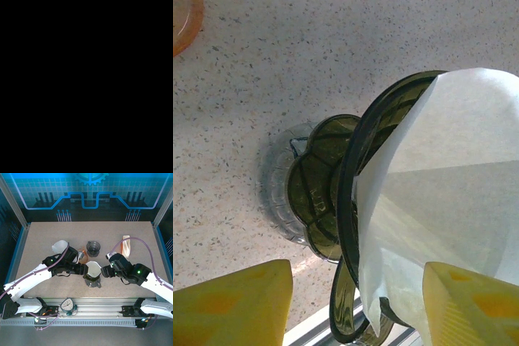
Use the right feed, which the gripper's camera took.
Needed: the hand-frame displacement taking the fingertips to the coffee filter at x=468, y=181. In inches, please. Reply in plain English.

Roughly 1.8 inches to the right, 0.7 inches up and 1.4 inches forward.

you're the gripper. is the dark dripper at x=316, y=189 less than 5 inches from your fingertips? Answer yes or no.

yes

